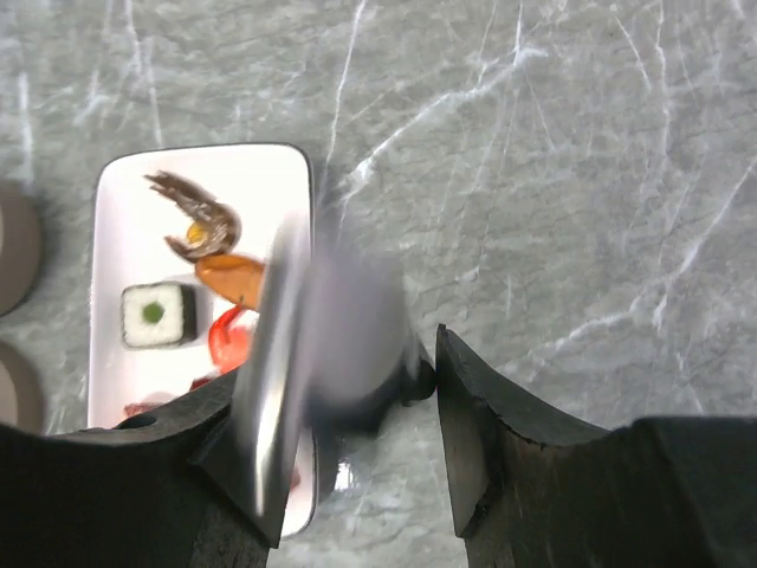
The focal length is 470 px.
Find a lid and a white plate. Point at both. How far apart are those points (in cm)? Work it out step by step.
Lid: at (19, 221), depth ≈ 32.2 cm
White plate: at (261, 180), depth ≈ 31.2 cm
Offset in the image plane ≈ 17.6 cm
Depth offset = 32.2 − 31.2 = 1.0 cm
Total distance = √(offset in the image plane² + depth offset²) = √(17.6² + 1.0²) = 17.6 cm
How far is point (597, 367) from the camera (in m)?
0.297
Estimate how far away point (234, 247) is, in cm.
32.1
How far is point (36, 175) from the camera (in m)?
0.358
